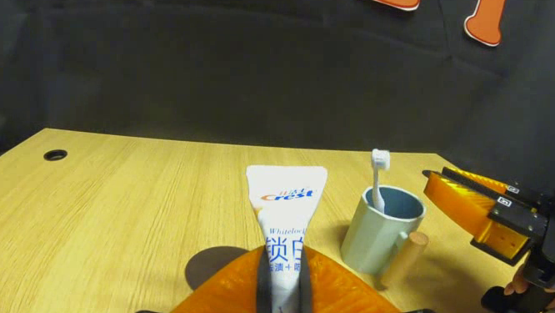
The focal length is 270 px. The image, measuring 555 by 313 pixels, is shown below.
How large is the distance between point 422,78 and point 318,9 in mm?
323

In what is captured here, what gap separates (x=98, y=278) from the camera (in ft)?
0.746

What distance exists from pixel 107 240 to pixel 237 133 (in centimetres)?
38.2

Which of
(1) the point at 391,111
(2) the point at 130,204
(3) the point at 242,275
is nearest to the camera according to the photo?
(3) the point at 242,275

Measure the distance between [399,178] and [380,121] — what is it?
0.543ft

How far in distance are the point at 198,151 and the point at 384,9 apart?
1.747 feet

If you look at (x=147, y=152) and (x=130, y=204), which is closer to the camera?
(x=130, y=204)

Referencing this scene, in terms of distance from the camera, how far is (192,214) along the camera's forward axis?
38.1 centimetres

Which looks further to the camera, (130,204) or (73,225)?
(130,204)

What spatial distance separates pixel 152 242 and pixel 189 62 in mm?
372

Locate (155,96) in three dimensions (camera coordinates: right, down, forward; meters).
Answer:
(-0.256, -0.137, 0.501)

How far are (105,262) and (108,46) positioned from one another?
0.442 metres

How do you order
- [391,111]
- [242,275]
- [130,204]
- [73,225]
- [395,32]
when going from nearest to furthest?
[242,275] → [73,225] → [130,204] → [395,32] → [391,111]

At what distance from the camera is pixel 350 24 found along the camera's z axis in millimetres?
464

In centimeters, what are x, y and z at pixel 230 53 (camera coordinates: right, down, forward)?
(-9.2, -22.4, 47.1)

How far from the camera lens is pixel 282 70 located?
0.510 m

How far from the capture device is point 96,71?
0.436 meters

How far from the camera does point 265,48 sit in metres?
0.476

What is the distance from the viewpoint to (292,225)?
13.0cm

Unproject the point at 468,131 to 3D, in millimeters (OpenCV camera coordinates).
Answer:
(609, -76, 689)

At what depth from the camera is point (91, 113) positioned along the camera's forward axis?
1.616 ft

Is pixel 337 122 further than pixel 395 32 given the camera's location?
Yes

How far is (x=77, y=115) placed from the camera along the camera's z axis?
1.603ft
